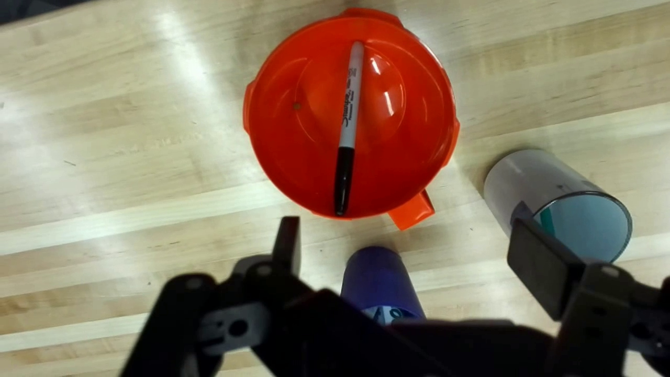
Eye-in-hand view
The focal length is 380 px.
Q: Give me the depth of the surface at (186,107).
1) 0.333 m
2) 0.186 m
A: 1
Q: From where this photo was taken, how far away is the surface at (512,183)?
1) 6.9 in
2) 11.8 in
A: 2
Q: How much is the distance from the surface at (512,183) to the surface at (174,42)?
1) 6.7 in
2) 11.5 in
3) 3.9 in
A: 2
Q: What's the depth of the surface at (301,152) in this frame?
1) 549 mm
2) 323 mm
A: 2
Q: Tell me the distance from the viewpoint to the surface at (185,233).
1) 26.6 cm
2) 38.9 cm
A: 2
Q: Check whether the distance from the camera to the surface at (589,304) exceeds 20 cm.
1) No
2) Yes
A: 1
